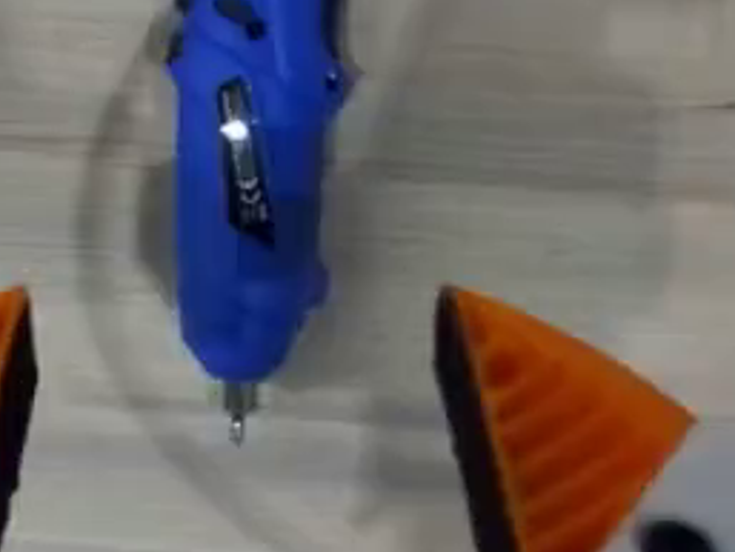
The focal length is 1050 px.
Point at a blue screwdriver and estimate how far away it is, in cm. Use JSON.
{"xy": [250, 81], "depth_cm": 30.6}
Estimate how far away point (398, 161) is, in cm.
35.0
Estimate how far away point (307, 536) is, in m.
0.383
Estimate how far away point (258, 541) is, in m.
0.385
